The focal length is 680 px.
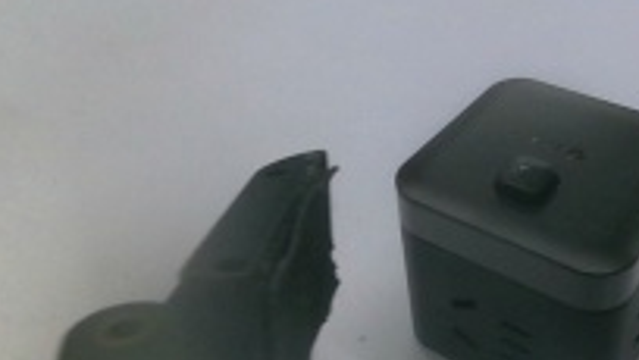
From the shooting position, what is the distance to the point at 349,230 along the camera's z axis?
232 mm

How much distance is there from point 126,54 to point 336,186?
0.522 feet

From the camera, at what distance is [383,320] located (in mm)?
200

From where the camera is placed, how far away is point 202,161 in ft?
0.910

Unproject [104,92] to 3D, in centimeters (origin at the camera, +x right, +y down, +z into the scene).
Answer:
(-9.5, -4.0, 33.2)

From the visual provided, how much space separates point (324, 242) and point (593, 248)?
0.223 feet

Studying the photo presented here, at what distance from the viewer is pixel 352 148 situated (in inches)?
10.52

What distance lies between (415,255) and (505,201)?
0.029 metres

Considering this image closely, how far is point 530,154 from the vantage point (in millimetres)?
156

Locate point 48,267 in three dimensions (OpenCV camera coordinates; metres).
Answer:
(-0.087, 0.029, 0.244)

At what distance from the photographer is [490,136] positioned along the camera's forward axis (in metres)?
0.165

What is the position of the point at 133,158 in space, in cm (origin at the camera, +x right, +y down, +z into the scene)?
(-7.1, -0.9, 28.6)

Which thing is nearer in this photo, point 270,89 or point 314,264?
point 314,264

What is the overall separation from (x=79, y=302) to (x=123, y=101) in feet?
0.392

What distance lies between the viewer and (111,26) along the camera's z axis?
0.386 metres

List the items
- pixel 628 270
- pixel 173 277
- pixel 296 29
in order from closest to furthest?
pixel 628 270 < pixel 173 277 < pixel 296 29

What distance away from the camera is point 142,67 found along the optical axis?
345 mm

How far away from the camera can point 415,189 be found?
0.156 meters

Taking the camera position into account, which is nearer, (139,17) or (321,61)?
(321,61)

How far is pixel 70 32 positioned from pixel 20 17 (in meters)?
0.043

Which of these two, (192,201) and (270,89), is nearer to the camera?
(192,201)

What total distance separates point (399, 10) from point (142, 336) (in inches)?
12.17

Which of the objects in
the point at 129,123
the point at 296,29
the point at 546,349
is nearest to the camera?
the point at 546,349
